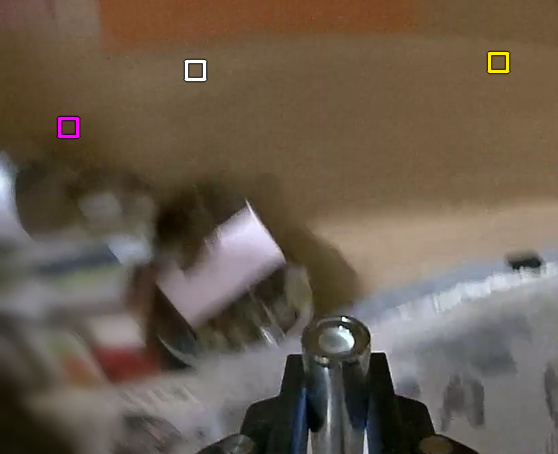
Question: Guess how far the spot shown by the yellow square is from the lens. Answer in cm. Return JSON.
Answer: {"estimate_cm": 27.3}

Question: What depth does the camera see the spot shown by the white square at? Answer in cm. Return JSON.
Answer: {"estimate_cm": 24.5}

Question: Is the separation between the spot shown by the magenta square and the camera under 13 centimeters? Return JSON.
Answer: {"estimate": false}

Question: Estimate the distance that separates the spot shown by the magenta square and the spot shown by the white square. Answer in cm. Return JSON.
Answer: {"estimate_cm": 9.2}

